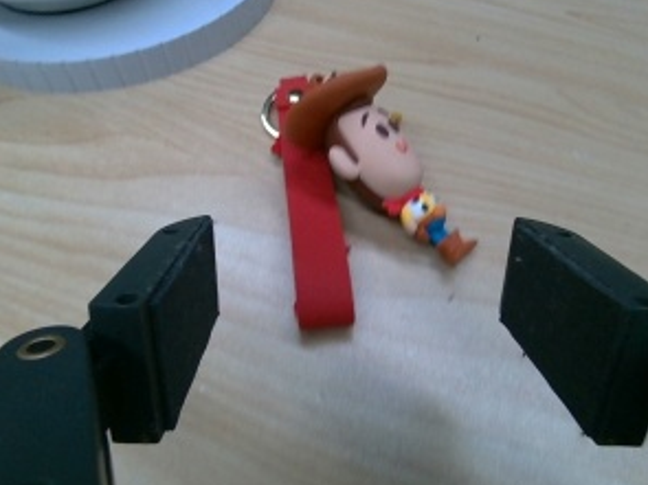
From the camera's point of view, which is nearer: the point at x=128, y=150 or the point at x=374, y=440? -> the point at x=374, y=440
What's the distance from my viewpoint to the point at x=163, y=365? (Unit: cm) -> 7.0 centimeters
Checking: how far is the point at x=236, y=341 from the point at x=374, y=440? (Unit: cm) -> 4.8 centimeters
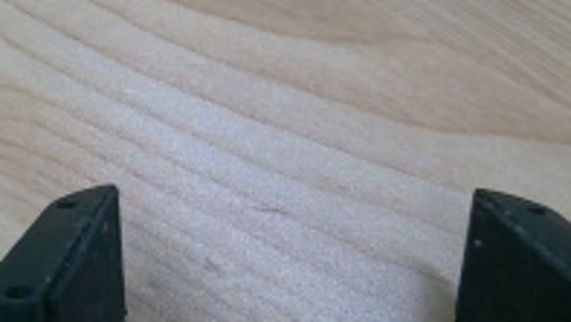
From the camera's point of view, which is nearer: the point at x=53, y=242 or the point at x=21, y=82? -> the point at x=53, y=242
What's the distance from my viewpoint to the point at x=459, y=230? (Unit: cm) -> 11.6 centimeters
Checking: how far is the point at x=459, y=230 from the point at x=21, y=82? (Unit: cm) -> 9.2 centimeters
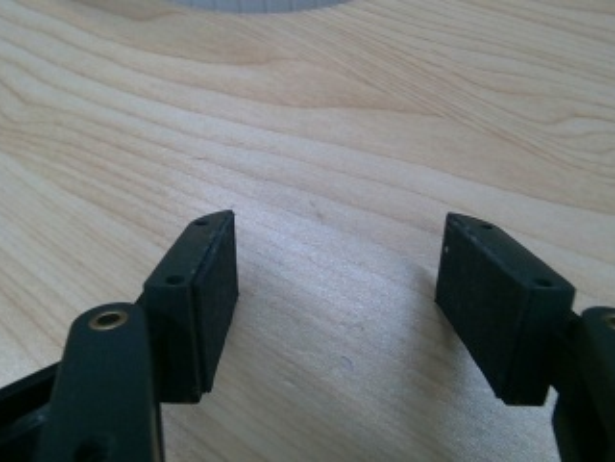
From the camera's point of view, which is nearer: the point at x=387, y=97 or the point at x=243, y=268? -> the point at x=243, y=268
What's the distance from my viewpoint to the point at x=164, y=280? (Unit: cm) -> 6.7 centimeters
Checking: how far is the point at x=49, y=303 from the point at x=243, y=268? (Unit: cm) -> 5.0 centimeters
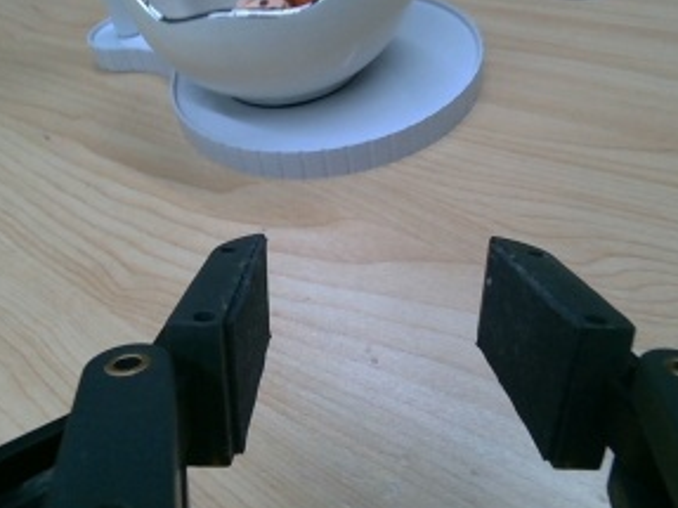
From the camera's point of view, which is nearer: the point at x=192, y=128 or the point at x=315, y=5? -> the point at x=315, y=5
What's the distance from my viewpoint to the point at x=53, y=228? (Unit: cm) -> 23.6 centimeters
Checking: how far is the point at x=310, y=490 from the point at x=454, y=192? (Unit: cm) -> 13.1 centimeters
